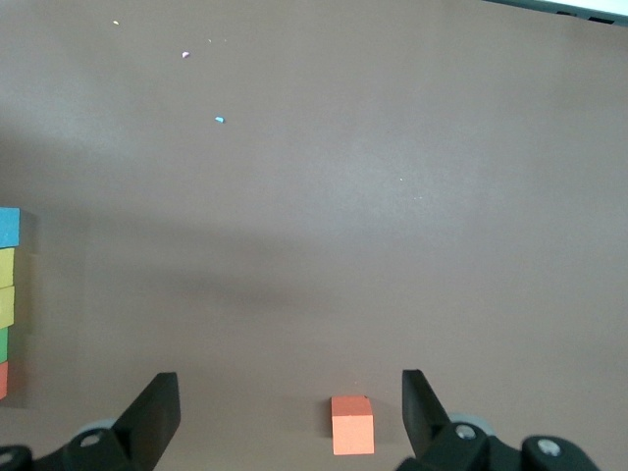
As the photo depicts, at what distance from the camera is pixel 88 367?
23.82 inches

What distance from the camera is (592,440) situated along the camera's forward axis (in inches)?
24.09

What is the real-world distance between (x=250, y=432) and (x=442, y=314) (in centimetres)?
36.3

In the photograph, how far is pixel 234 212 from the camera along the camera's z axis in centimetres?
58.3

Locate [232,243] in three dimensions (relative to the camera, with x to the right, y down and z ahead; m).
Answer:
(-0.130, 0.011, 0.587)

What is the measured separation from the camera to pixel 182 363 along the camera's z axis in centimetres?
60.5

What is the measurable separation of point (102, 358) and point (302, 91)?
0.53 metres

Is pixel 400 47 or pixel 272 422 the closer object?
pixel 400 47

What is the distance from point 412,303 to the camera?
0.59m

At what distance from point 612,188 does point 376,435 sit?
1.757 ft

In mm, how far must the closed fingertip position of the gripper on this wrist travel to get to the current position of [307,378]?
473

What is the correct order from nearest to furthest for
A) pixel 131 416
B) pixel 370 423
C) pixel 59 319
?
pixel 131 416
pixel 370 423
pixel 59 319

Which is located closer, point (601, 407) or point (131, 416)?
point (131, 416)

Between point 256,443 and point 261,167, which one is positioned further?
point 256,443

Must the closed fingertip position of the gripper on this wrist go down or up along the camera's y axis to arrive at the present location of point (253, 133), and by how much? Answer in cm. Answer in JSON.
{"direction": "up", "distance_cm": 21.5}

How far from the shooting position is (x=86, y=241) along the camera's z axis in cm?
58.7

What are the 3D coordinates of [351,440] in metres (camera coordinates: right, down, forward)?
(0.052, 0.300, 0.557)

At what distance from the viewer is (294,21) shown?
0.56 m

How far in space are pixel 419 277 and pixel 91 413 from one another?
1.878ft

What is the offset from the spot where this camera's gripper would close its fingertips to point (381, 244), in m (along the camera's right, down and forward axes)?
(0.111, -0.048, 0.423)

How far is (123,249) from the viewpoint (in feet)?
1.93

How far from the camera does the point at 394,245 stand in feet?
1.93

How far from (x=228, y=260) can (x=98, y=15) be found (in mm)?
410

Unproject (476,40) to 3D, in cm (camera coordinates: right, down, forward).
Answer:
(23.8, -29.2, 55.9)

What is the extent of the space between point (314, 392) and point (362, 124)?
1.401ft

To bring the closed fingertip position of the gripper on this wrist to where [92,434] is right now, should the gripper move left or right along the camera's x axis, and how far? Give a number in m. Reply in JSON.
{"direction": "left", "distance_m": 0.051}

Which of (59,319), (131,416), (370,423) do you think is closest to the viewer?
(131,416)
